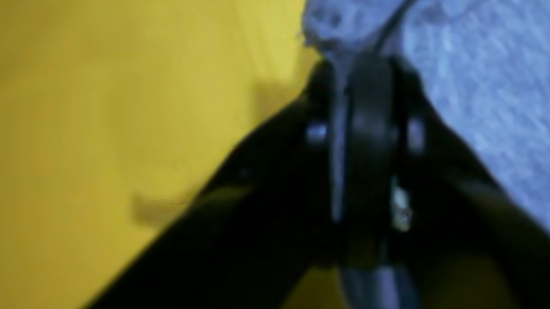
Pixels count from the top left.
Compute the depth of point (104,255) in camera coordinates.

30.0 cm.

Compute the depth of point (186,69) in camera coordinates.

32.4 cm.

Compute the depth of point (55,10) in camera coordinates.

35.8 cm.

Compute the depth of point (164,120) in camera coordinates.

31.7 cm.

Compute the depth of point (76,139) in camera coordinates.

32.6 cm.

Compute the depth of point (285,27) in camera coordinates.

31.2 cm.

